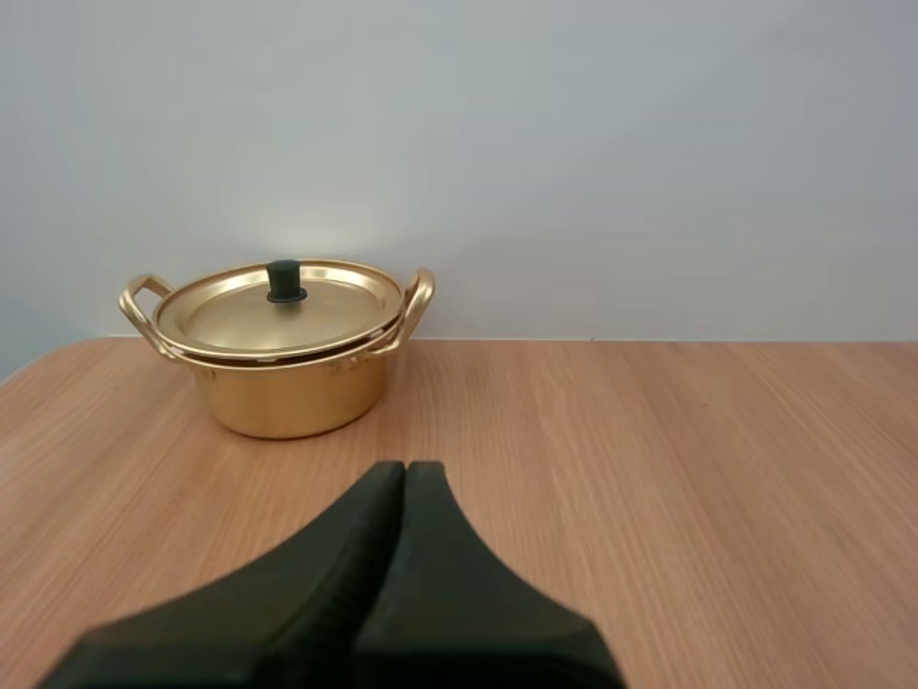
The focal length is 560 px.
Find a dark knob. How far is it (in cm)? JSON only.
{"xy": [286, 280], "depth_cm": 38.2}
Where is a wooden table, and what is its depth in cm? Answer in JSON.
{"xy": [676, 487], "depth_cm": 33.9}
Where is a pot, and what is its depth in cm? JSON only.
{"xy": [287, 389], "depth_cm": 34.6}
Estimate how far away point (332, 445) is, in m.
0.370
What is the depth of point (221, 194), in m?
0.448
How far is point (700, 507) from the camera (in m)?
0.324
